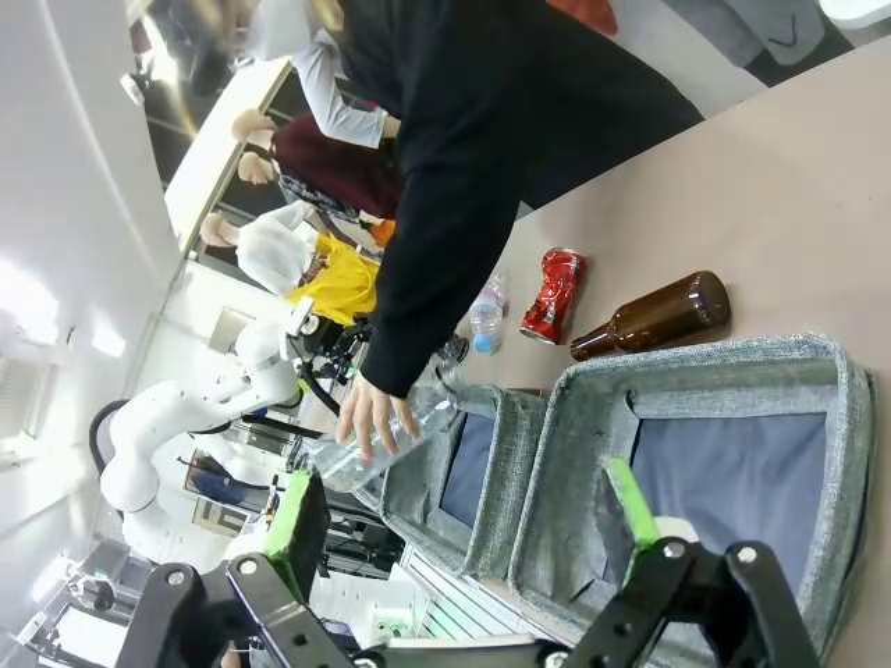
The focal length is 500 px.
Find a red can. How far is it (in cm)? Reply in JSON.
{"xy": [561, 263], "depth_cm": 64.1}
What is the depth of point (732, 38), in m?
0.91
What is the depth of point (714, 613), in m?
0.09
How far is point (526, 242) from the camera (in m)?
0.85
